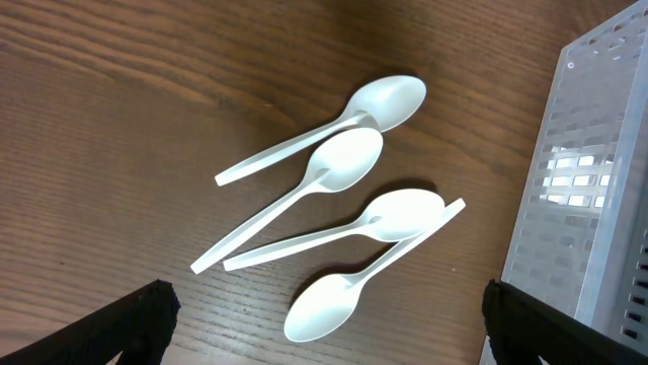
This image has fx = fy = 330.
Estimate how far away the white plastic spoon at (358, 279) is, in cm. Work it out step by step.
Actual span ≈ 17.0 cm
Endpoints: (285, 335), (463, 202)
Apparent span = sqrt((463 - 285)^2 + (335 - 202)^2) = 222 px
Distance = focal length * actual span / apparent span = 330 * 17.0 / 222 = 25.3 cm
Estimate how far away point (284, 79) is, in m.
0.25
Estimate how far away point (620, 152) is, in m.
0.18
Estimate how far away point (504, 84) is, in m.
0.27
